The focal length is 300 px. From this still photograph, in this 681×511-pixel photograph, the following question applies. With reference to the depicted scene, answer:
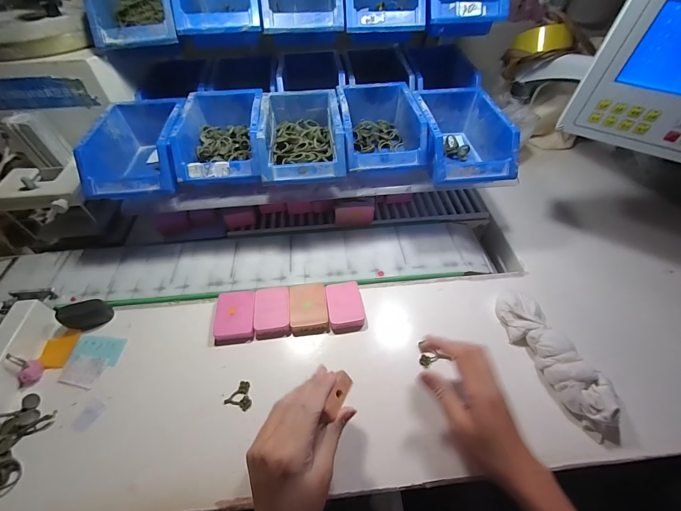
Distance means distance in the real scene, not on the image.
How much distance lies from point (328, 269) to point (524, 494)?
1.147 feet

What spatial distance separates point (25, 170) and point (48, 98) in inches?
4.90

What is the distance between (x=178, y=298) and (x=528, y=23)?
3.256 ft

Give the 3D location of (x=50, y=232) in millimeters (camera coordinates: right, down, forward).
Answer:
(-529, -41, 551)

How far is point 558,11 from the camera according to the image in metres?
0.549

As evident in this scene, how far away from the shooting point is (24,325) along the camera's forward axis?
407mm

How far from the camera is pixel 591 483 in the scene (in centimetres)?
86.3

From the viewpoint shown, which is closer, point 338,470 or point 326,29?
point 338,470

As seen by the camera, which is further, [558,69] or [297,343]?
[558,69]

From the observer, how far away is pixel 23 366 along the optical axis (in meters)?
0.391

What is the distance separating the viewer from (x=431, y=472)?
0.333m

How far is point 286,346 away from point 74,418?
0.872 feet

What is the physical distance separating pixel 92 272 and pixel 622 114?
0.822 meters

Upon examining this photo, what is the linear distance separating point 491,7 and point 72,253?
0.808m

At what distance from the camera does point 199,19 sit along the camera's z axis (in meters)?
0.443

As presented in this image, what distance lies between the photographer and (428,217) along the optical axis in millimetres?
578

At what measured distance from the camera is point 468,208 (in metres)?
0.601

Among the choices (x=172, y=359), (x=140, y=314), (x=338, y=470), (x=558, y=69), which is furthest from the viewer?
(x=558, y=69)

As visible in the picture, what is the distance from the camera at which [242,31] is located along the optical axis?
0.450 m

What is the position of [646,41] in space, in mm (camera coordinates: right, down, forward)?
(365, -256, 360)

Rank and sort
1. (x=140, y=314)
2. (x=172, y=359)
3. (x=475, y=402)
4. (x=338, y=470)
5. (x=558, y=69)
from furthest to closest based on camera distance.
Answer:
(x=558, y=69) → (x=140, y=314) → (x=172, y=359) → (x=338, y=470) → (x=475, y=402)

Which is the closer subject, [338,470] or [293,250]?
[338,470]

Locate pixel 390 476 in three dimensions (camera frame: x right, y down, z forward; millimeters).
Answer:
(55, 241, 330)
